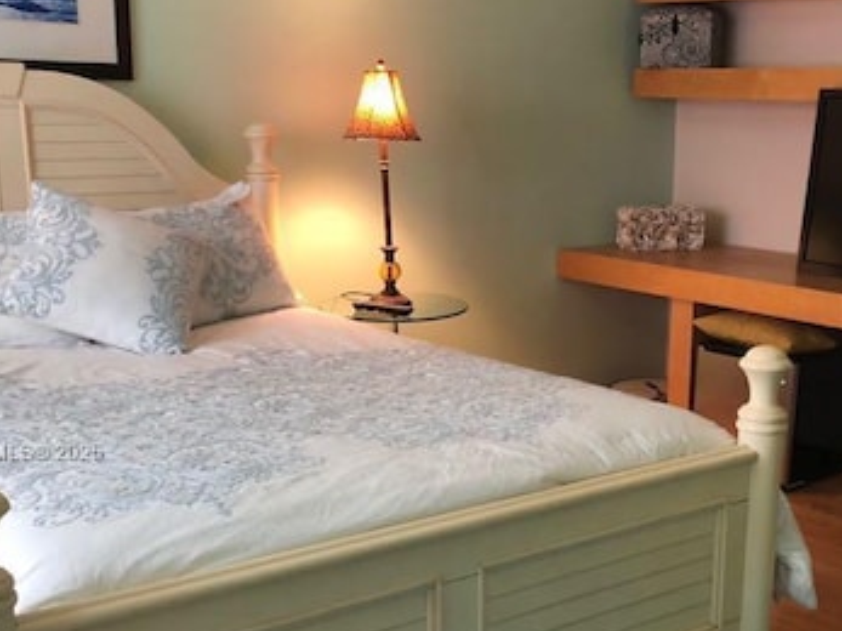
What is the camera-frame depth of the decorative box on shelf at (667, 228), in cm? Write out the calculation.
Opposite edges: (615, 228), (707, 228)
Actual size parallel to the image plane ~ 34.4 cm
Size in the image = 707 - 615 = 92 px
Focal length ~ 1310 px
Distance = focal length * actual size / size in the image = 1310 * 34.4 / 92 = 489.8 cm
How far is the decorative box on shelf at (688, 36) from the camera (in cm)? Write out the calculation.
Opposite edges: (638, 36), (727, 36)
Actual size parallel to the image plane ~ 32.7 cm
Size in the image = 727 - 638 = 89 px
Distance = focal length * actual size / size in the image = 1310 * 32.7 / 89 = 481.3 cm
